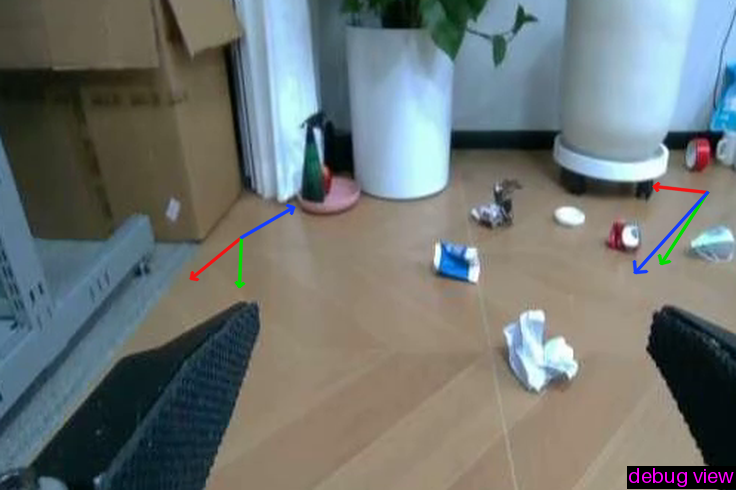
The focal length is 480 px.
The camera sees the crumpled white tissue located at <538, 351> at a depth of 0.924 m.
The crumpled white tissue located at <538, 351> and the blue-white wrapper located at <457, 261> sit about 0.358 m from each other.
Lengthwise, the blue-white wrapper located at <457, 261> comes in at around 0.116 m.
